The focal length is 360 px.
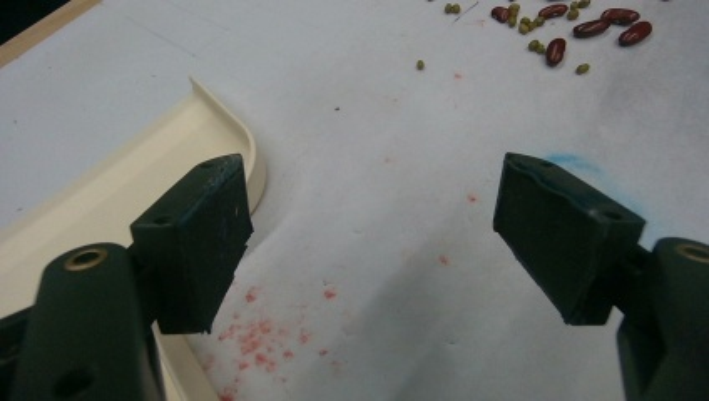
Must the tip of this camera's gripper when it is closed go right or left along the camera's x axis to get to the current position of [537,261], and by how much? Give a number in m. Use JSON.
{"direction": "right", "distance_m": 0.042}

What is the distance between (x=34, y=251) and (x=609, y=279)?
238 millimetres

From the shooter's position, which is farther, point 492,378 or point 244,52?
point 244,52

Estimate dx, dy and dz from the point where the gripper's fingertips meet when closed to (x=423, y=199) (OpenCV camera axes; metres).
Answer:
(0.024, 0.004, 0.046)

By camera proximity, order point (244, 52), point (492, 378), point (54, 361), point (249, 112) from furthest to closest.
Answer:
point (244, 52) → point (249, 112) → point (492, 378) → point (54, 361)

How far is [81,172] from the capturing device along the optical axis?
0.677ft

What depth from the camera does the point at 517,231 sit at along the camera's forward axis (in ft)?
0.328

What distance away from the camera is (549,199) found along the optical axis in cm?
8.7

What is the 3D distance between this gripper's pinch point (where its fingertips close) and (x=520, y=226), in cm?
4.3

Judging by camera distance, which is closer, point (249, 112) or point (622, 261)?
point (622, 261)

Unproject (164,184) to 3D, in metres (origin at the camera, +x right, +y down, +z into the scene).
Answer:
(-0.097, -0.008, 0.184)

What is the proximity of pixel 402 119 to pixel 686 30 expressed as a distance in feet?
0.453

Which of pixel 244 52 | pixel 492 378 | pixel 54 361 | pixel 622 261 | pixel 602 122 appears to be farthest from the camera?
pixel 244 52

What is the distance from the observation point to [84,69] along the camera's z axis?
0.862 ft

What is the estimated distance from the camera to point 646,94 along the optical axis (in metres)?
0.157

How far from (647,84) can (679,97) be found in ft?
0.042

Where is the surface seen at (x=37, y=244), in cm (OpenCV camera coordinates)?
(-16.0, 2.2, 18.2)

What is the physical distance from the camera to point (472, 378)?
117 millimetres

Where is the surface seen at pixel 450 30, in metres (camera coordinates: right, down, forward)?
(0.054, -0.096, 0.203)

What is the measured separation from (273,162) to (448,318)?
0.357ft

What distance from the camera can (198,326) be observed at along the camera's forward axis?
0.261 feet

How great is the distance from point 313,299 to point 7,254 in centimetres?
16.4

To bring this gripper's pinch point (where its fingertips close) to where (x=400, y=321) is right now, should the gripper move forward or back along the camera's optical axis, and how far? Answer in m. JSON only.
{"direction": "forward", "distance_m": 0.023}

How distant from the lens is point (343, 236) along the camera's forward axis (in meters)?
0.152

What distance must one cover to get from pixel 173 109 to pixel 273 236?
0.109 meters

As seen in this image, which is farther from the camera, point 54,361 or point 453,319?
point 453,319

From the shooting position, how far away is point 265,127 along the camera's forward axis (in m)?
0.194
